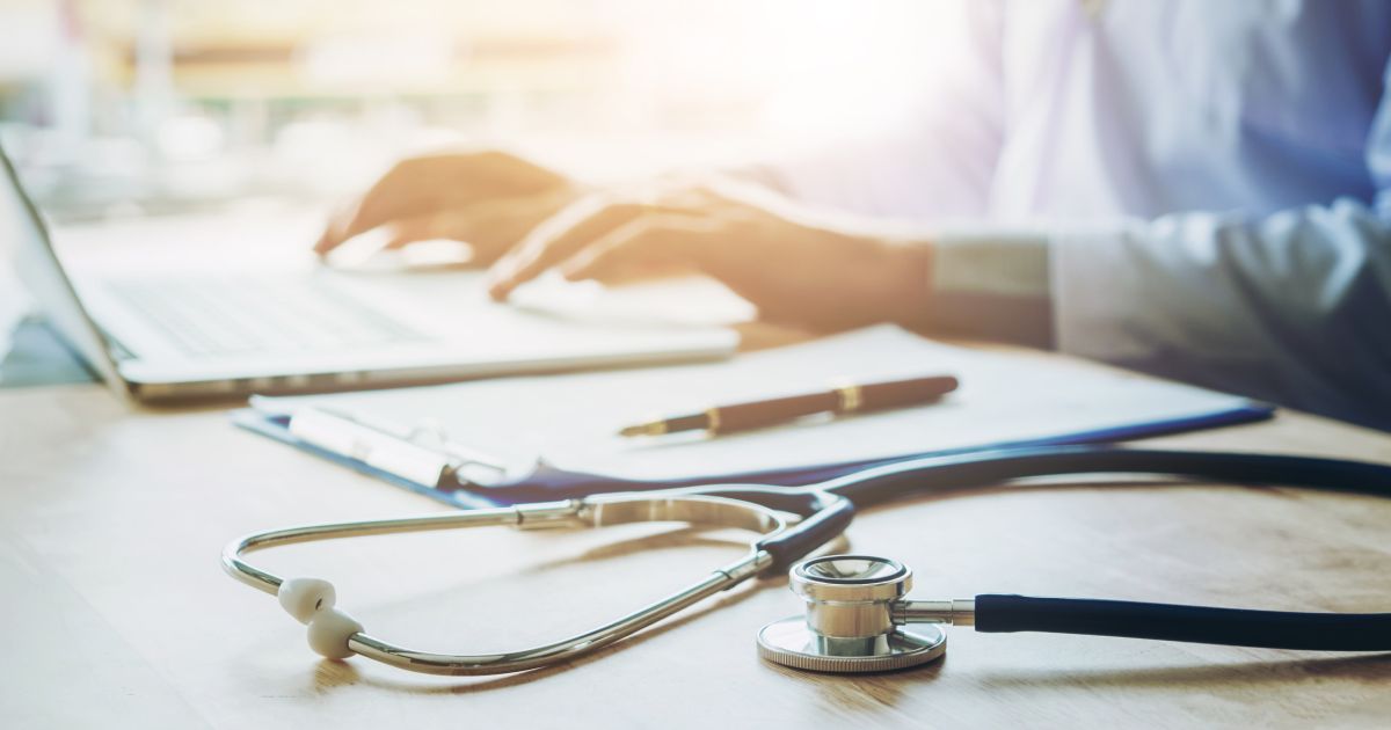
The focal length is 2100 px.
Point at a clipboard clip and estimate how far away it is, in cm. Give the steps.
Position in the image: (399, 450)
Edge pixels: (291, 422), (505, 477)
Size in pixels = √((505 - 291)² + (477 - 422)²) = 221 px
Actual size ≈ 6.6 cm
Distance = focal length · actual size / size in pixels = 2100 · 6.6 / 221 = 62.7 cm
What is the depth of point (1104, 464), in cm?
61.5
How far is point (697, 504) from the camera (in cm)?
57.0
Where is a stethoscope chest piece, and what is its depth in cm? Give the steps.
Position in the image: (850, 619)
Edge pixels: (763, 627), (944, 625)
Size in pixels = √((944 - 763)² + (627 - 625)²) = 181 px
Actual size ≈ 4.2 cm
Distance = focal length · actual size / size in pixels = 2100 · 4.2 / 181 = 48.7 cm
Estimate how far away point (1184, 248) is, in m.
0.85
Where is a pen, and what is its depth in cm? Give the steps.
Position in the image: (802, 406)
Edge pixels: (619, 433), (955, 384)
Size in pixels = √((955 - 619)² + (433 - 384)²) = 340 px
Actual size ≈ 11.2 cm
Distance = focal length · actual size / size in pixels = 2100 · 11.2 / 340 = 69.2 cm
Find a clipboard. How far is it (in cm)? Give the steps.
Position in the image: (601, 402)
Edge pixels: (239, 423), (1268, 409)
Size in pixels = √((1268 - 239)² + (423 - 409)²) = 1029 px
Actual size ≈ 33.7 cm
Distance = focal length · actual size / size in pixels = 2100 · 33.7 / 1029 = 68.8 cm
